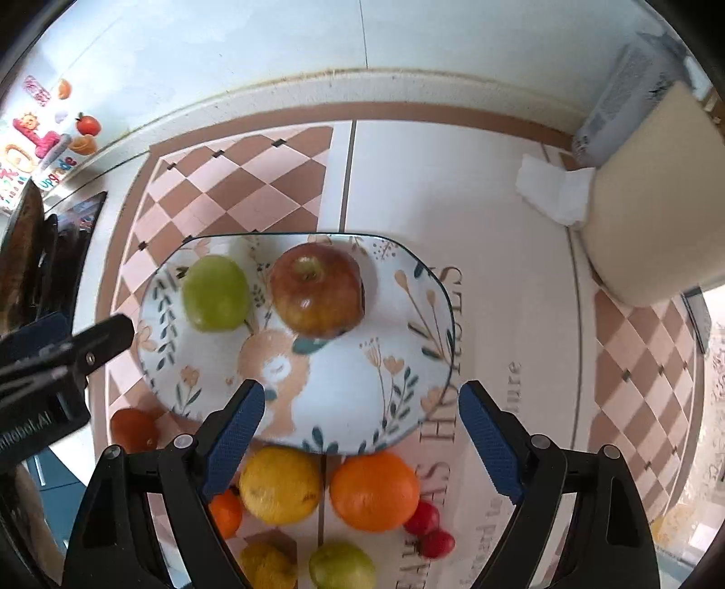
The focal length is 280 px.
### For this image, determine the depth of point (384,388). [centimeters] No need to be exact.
20 centimeters.

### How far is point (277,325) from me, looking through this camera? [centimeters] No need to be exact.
22 centimeters.

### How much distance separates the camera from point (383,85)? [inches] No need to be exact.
9 inches.

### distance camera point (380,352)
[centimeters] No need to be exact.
21 centimeters.

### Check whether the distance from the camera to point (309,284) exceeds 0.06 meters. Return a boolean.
True

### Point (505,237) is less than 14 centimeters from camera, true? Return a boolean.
False

